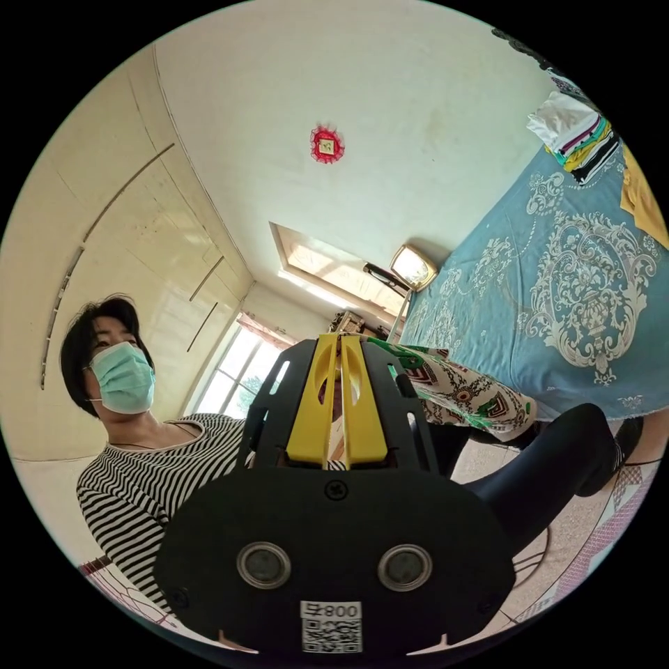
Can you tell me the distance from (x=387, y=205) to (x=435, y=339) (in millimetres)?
1260

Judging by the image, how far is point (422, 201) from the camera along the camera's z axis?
1273mm

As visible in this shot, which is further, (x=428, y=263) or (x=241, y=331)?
(x=241, y=331)

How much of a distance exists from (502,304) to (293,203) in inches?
92.18

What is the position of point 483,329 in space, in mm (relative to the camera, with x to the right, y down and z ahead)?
(660, -44, 730)

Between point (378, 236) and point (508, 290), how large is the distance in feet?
5.240

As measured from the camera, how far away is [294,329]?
4.864 metres

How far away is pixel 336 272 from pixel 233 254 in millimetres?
2539

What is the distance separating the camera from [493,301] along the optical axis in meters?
0.724

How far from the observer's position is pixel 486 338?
2.265 ft

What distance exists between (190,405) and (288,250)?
489.0cm

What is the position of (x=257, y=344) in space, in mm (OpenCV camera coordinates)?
(-2151, 129, 5066)

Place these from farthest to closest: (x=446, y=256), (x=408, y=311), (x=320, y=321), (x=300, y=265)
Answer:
(x=320, y=321), (x=300, y=265), (x=408, y=311), (x=446, y=256)

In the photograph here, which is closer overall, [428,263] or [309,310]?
[428,263]

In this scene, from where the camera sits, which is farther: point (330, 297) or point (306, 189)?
point (330, 297)

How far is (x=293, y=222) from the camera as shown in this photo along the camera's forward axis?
2.337m

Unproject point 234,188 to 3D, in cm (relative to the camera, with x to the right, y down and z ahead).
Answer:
(-143.1, -211.4, 203.1)

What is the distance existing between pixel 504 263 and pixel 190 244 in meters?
4.095

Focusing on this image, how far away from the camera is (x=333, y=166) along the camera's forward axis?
1324 mm

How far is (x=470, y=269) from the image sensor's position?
110.5 centimetres

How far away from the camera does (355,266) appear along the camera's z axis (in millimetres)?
2773

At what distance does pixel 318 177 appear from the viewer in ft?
4.915

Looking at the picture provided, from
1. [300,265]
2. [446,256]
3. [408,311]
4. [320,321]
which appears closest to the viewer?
[446,256]
